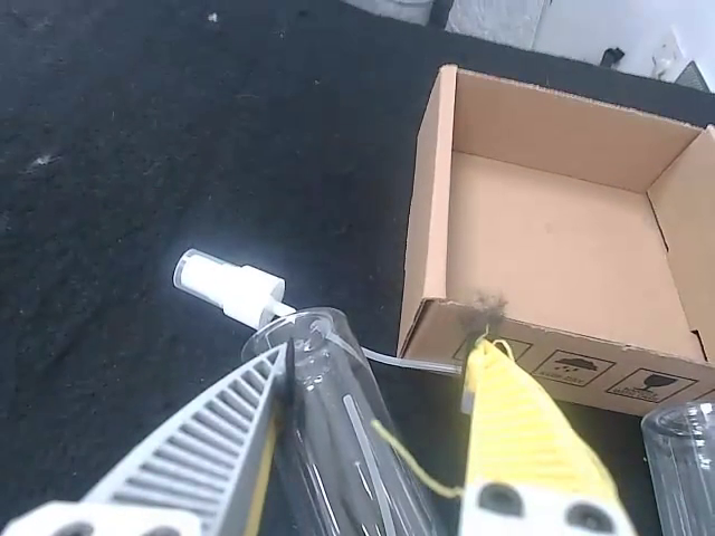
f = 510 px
From the camera's point of view, which is nearer: the point at x=621, y=57 or the point at x=689, y=252?
=> the point at x=689, y=252
Determine whether the point at x=266, y=355 is positioned farther from the camera than the point at x=43, y=365. Yes or no?
=> no
Between the point at x=370, y=384 and the point at x=266, y=355, how far is it? A rough figure will do.
=> 5 cm
need distance the point at x=621, y=57 to the point at x=241, y=429
A rough figure will do.
=> 197 cm
camera to the point at x=370, y=384 distance pls
A rough figure will do.
=> 17 cm
